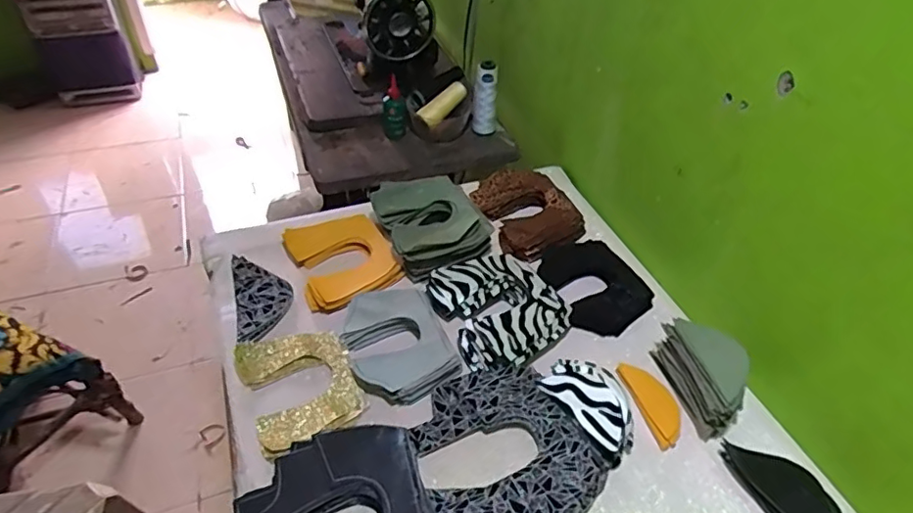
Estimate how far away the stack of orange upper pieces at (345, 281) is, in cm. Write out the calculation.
Endpoints: (307, 302), (401, 262)
True span ≈ 14.9 cm
Span in pixels = √((401 - 307)² + (302 - 262)²) = 102 px
Focal length ≈ 570 px
Depth = focal length · true span / span in pixels = 570 · 14.9 / 102 = 83.3 cm
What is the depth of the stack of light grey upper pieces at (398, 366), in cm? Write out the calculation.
Endpoints: (364, 293), (419, 400)
True span ≈ 15.1 cm
Span in pixels = √((419 - 364)² + (400 - 293)²) = 120 px
Depth = focal length · true span / span in pixels = 570 · 15.1 / 120 = 71.7 cm
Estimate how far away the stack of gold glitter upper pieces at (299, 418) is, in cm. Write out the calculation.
Endpoints: (241, 343), (277, 457)
True span ≈ 14.4 cm
Span in pixels = √((277 - 241)² + (457 - 343)²) = 120 px
Depth = focal length · true span / span in pixels = 570 · 14.4 / 120 = 68.4 cm
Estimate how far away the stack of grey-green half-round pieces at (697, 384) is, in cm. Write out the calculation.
Endpoints: (662, 324), (726, 431)
True span ≈ 14.9 cm
Span in pixels = √((726 - 662)² + (431 - 324)²) = 125 px
Depth = focal length · true span / span in pixels = 570 · 14.9 / 125 = 67.9 cm
